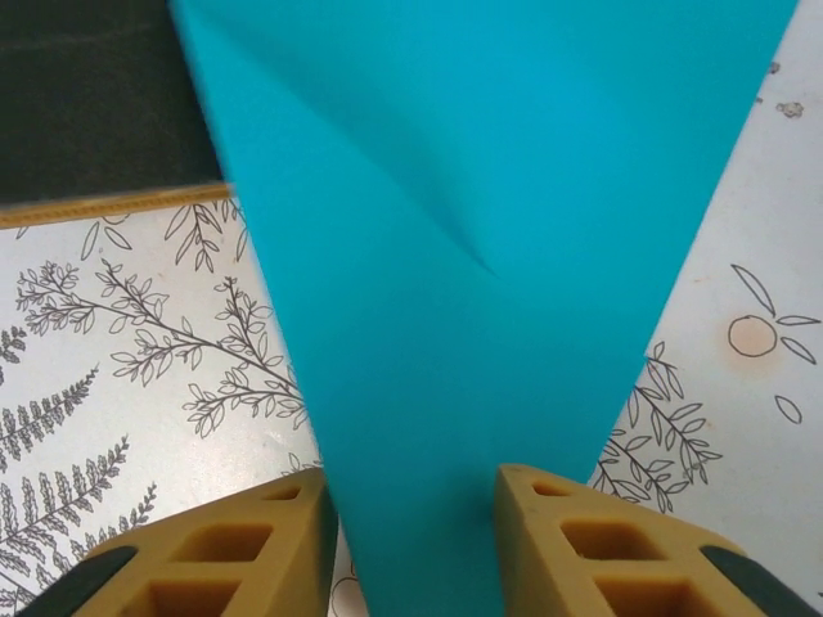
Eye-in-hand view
Estimate the distance between the camera and the blue paper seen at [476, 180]. Give it in millimetres. Return JSON.
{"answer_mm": 96}
hmm, the blue paper... left of my hand or right? Return JSON.
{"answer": "right"}
In the robot's wrist image, does the tool tip move up or down to aim at the blue paper? Return JSON.
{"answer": "up"}
